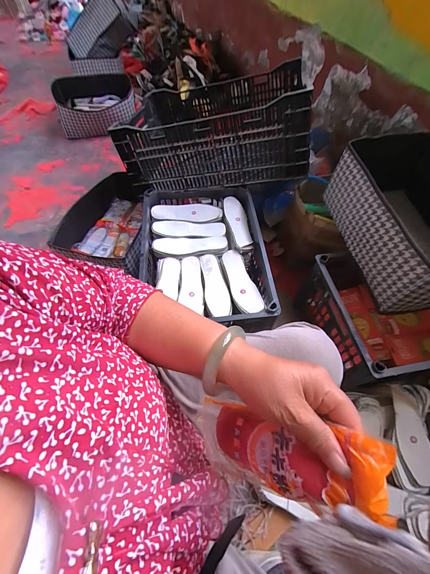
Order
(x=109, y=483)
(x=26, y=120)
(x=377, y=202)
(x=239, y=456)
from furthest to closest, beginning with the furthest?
(x=26, y=120) → (x=377, y=202) → (x=239, y=456) → (x=109, y=483)

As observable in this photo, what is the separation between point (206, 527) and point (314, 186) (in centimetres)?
95.9

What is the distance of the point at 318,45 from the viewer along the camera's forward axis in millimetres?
1042

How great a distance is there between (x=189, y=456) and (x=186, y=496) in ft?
0.205

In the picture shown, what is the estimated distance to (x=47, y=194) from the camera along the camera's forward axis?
136.1 centimetres

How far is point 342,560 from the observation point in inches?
6.02

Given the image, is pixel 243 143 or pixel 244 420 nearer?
pixel 244 420

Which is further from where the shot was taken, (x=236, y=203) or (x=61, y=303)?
(x=236, y=203)

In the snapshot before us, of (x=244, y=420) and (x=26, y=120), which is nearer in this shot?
(x=244, y=420)

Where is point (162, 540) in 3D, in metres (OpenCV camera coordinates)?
(-0.039, 0.188, 0.195)

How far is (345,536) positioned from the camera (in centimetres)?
15.6

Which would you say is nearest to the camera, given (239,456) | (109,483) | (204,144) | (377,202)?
(109,483)

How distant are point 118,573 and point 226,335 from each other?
0.182 metres

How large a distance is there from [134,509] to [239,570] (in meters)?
0.266

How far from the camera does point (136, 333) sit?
0.300 m

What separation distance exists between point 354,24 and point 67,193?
1.374 m

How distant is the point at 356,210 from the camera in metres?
0.665

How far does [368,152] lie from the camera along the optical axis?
74.1cm

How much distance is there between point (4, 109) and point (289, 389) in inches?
112.04

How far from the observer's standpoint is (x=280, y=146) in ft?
2.499

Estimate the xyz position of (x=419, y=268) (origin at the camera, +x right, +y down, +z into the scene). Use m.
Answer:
(0.404, -0.037, 0.519)

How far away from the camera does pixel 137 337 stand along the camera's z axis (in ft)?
0.989

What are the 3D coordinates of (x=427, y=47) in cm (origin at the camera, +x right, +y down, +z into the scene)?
(60.1, -67.7, 74.2)
